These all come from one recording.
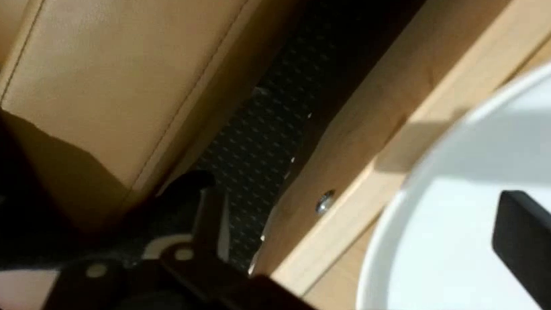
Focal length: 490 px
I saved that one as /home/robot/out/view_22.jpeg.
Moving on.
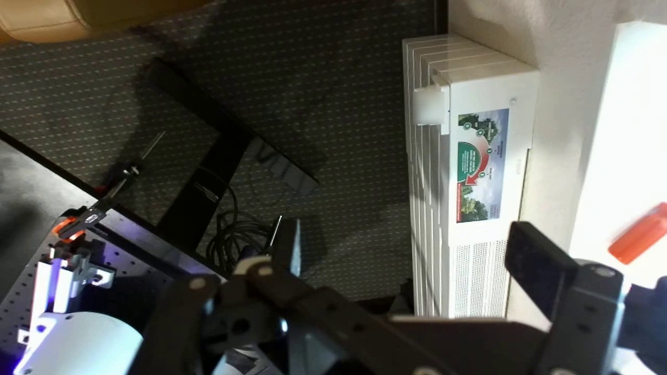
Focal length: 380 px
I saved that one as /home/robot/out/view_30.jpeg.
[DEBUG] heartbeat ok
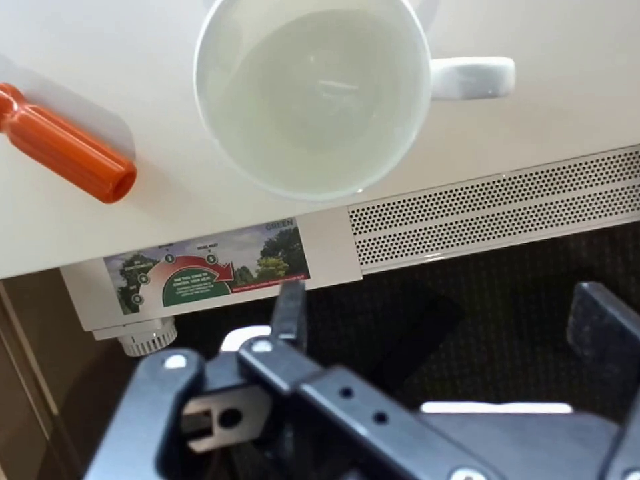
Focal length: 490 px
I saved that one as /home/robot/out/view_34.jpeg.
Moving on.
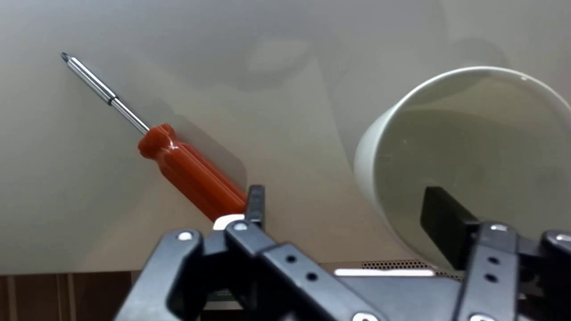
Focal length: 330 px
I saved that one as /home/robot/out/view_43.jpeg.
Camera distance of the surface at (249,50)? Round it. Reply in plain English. By my estimate, the surface at (249,50) is 26 cm from the camera.
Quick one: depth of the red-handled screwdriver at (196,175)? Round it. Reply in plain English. The distance from the camera to the red-handled screwdriver at (196,175) comes out to 23 cm.
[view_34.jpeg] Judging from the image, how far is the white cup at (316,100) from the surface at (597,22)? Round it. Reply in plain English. The white cup at (316,100) and the surface at (597,22) sit about 17 cm from each other.
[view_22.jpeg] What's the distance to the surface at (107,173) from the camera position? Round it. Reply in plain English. The range from the camera to the surface at (107,173) is 28 cm.
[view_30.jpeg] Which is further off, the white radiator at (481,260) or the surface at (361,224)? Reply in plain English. Comparing the white radiator at (481,260) with the surface at (361,224), the object at greater depth is the surface at (361,224).
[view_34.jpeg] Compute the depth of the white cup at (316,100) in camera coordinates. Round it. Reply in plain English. Seen from the camera, the white cup at (316,100) lies at a depth of 28 cm.
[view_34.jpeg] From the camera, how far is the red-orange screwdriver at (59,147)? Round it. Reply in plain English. The range from the camera to the red-orange screwdriver at (59,147) is 28 cm.
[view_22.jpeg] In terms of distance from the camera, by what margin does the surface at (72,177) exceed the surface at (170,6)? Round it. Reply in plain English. Depth-wise, the surface at (72,177) exceeds the surface at (170,6) by 5 cm.
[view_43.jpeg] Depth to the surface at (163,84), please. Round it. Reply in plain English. The range from the camera to the surface at (163,84) is 26 cm.
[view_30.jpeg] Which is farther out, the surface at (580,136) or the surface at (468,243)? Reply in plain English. Comparing the surface at (468,243) and the surface at (580,136), the more distant object is the surface at (468,243).
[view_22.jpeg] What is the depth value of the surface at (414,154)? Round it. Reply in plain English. The camera sees the surface at (414,154) at a depth of 20 cm.
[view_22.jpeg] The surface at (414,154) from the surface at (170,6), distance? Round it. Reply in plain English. The segment joining the surface at (414,154) and the surface at (170,6) has a length of 14 cm.
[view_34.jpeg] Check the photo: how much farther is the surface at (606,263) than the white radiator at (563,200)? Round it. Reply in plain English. The surface at (606,263) sits deeper in the scene than the white radiator at (563,200), by 69 cm.
